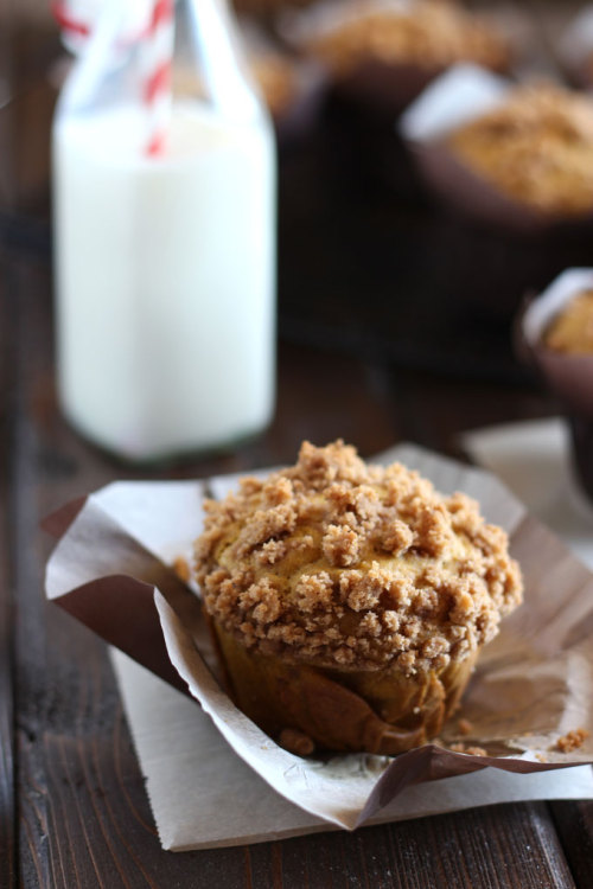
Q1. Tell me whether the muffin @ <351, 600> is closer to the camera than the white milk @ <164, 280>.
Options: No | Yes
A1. Yes

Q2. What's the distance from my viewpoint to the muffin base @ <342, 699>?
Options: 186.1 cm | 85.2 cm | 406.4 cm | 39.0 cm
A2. 39.0 cm

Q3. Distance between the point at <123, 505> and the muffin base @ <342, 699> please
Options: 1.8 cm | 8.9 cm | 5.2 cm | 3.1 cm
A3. 8.9 cm

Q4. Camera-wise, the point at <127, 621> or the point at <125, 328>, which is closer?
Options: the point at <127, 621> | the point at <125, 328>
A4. the point at <127, 621>

